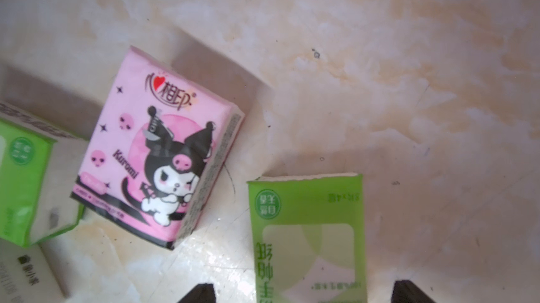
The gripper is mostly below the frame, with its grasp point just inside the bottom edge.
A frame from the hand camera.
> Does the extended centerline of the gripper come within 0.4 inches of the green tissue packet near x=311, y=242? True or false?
false
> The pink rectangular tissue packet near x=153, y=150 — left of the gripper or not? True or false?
true
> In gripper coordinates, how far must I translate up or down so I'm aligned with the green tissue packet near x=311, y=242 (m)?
up by 0.025
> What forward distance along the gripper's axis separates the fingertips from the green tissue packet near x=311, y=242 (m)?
0.007
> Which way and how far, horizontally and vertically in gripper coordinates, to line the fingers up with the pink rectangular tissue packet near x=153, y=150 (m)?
left by 0.065, then up by 0.057
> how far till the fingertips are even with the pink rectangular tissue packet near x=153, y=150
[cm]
2.6
